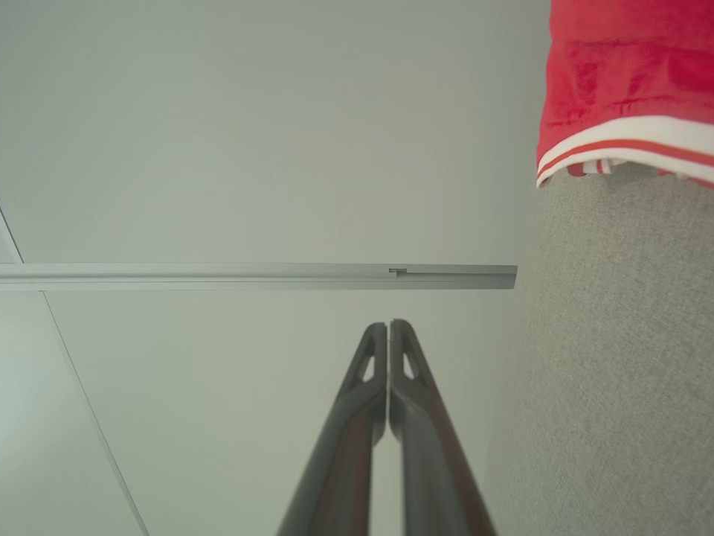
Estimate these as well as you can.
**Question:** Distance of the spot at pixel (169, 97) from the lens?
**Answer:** 65.9 centimeters

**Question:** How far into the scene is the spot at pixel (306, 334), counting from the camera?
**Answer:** 79.6 centimeters

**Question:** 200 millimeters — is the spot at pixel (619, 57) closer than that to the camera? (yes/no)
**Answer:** Yes

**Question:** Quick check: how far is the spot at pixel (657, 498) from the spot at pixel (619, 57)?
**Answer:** 20.0 centimeters

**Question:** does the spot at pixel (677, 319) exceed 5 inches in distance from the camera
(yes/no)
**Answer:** Yes

